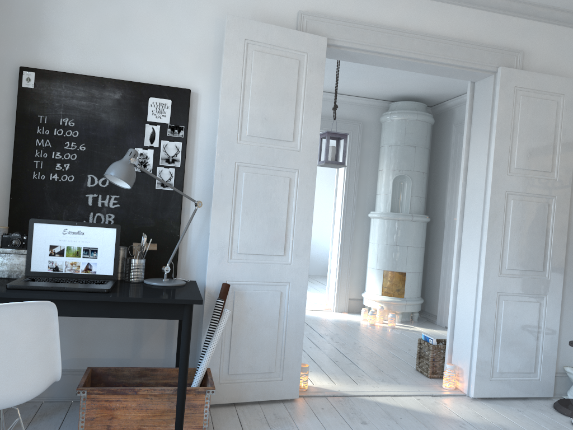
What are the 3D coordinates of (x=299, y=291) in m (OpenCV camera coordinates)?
(0.08, 0.43, 3.17)

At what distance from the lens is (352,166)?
647 cm

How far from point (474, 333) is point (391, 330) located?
209cm

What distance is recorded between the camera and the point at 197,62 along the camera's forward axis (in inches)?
121

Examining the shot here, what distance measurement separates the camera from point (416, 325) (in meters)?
6.03

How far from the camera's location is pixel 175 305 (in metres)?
2.37

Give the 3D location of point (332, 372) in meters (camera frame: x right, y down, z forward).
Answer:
(0.36, 1.16, 3.90)

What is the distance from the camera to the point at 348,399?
3317 millimetres

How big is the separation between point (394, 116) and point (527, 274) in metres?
3.10

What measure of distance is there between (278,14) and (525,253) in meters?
2.38

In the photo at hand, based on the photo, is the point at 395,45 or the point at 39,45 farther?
the point at 395,45

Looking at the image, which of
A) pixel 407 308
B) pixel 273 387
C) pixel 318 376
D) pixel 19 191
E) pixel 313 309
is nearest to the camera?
pixel 19 191

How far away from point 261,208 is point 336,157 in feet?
6.10

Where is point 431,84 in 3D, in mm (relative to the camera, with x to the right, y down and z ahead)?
(1636, -1581, 5611)

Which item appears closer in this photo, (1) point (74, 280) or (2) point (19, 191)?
(1) point (74, 280)

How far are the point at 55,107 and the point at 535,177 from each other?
320 cm

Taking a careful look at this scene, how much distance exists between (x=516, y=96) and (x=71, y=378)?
3.47m

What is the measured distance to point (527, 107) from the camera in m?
3.52

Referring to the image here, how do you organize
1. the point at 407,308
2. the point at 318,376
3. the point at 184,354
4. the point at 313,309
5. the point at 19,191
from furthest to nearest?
the point at 313,309 > the point at 407,308 > the point at 318,376 > the point at 19,191 > the point at 184,354

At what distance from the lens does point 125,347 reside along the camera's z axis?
3.02 m

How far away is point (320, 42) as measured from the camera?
10.4 ft

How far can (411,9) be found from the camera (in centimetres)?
338

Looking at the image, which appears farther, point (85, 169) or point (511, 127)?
point (511, 127)
